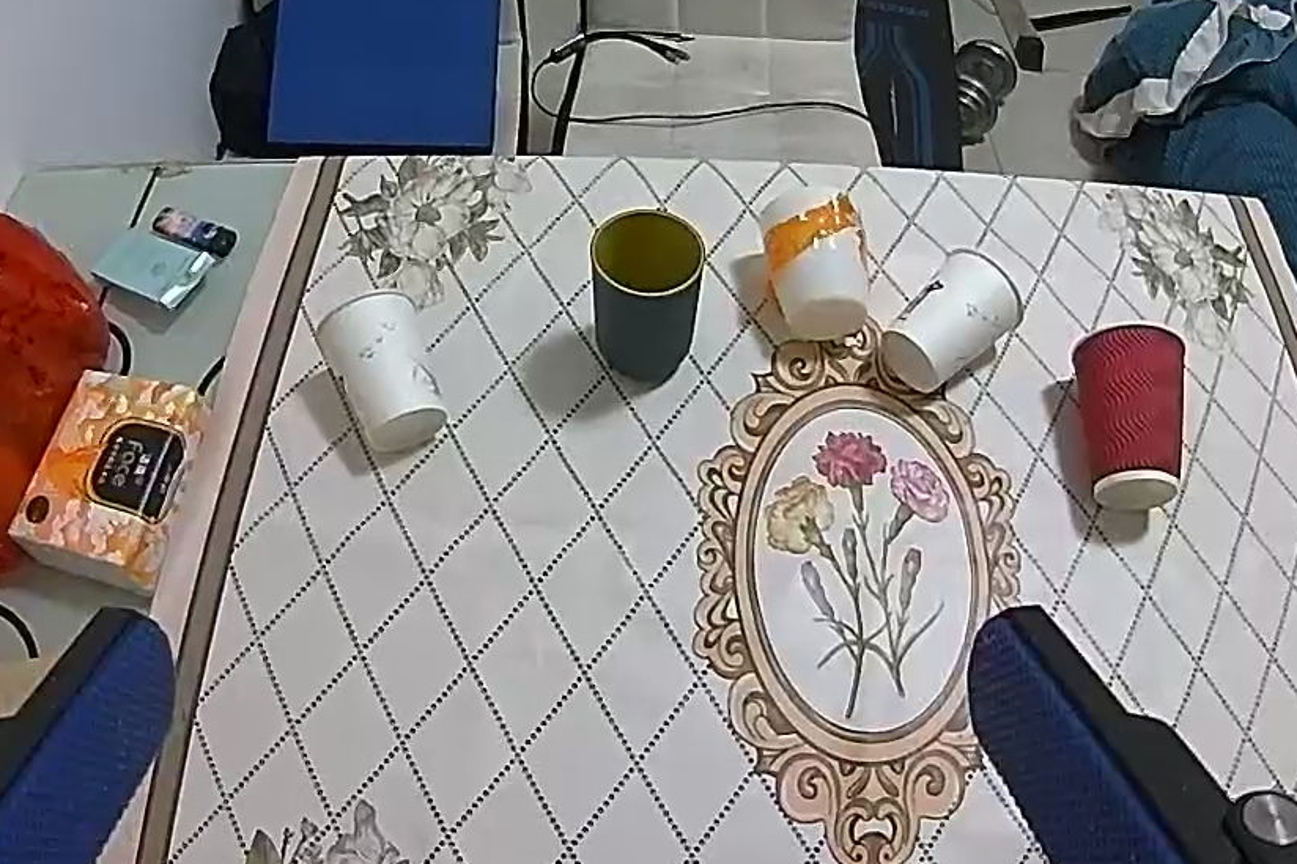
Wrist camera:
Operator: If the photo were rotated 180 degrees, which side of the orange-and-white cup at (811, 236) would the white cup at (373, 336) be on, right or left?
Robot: Right
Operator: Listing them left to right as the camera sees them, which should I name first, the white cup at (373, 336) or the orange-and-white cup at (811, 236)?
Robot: The white cup
